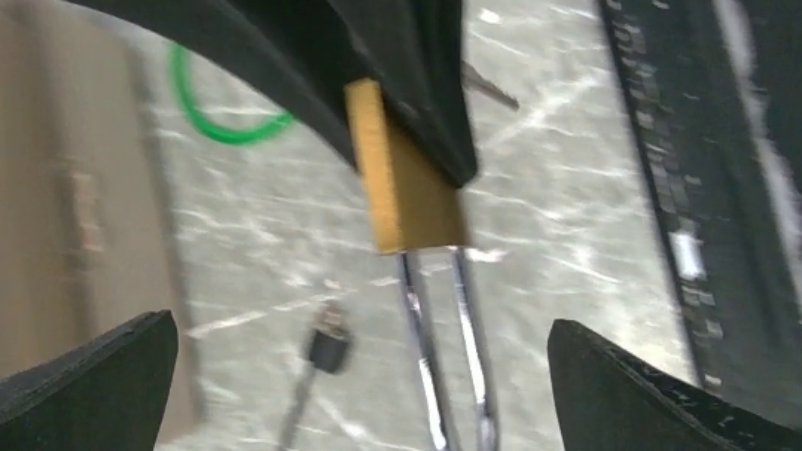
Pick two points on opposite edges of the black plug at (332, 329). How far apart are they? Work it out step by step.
Actual size ≈ 5.4 cm
Edge pixels: (323, 370), (338, 307)
Size in the image = √((338 - 323)² + (370 - 307)²) = 65 px
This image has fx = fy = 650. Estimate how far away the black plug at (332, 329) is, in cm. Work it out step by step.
Distance from the camera = focal length × actual size / size in the image = 650 × 5.4 / 65 = 54.0 cm
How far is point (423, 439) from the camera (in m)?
0.500
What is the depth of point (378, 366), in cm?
52.0
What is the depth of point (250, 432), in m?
0.582
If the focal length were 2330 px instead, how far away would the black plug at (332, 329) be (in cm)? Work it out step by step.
Distance from the camera = focal length × actual size / size in the image = 2330 × 5.4 / 65 = 193.6 cm
